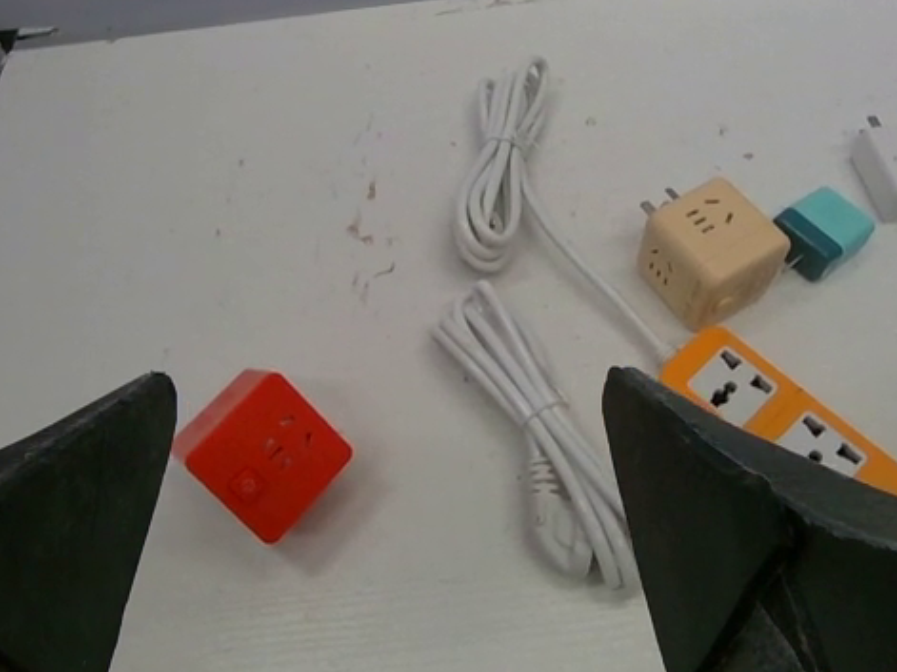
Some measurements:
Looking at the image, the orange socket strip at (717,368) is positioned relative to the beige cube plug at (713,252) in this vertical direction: down.
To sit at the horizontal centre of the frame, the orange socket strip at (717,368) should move left.
